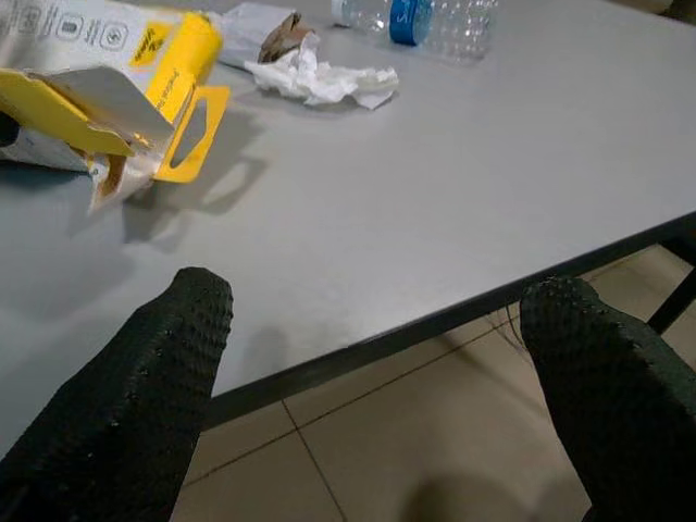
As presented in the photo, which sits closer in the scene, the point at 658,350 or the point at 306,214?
the point at 658,350

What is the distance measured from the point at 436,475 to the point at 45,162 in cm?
80.0

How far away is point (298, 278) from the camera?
172 mm

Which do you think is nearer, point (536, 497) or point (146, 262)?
point (146, 262)

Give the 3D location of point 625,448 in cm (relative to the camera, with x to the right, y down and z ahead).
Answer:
(4.2, 2.9, 6.7)

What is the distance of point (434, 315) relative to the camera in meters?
0.17

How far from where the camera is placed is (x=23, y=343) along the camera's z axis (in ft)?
0.45

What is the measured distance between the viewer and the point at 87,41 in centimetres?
19.3

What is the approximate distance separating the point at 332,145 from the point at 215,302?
0.584 feet

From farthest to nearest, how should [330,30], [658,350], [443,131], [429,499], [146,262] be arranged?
[429,499], [330,30], [443,131], [146,262], [658,350]

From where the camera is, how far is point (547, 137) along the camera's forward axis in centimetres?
28.5

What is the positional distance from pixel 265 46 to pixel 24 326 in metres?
0.24

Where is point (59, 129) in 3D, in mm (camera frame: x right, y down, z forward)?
(-107, -46, 163)

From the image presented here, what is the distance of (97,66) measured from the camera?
0.13 meters

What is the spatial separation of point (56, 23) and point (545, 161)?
0.26m

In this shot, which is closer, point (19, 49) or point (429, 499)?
point (19, 49)

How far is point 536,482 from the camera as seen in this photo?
797 mm

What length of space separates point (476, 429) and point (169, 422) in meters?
0.89

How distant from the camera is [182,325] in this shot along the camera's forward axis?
0.240ft

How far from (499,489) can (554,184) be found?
2.390 feet

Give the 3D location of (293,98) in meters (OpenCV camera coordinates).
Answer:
(-0.037, -0.105, 0.295)

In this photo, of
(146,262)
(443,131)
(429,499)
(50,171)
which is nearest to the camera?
(146,262)

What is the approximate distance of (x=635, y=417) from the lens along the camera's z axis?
6.5cm
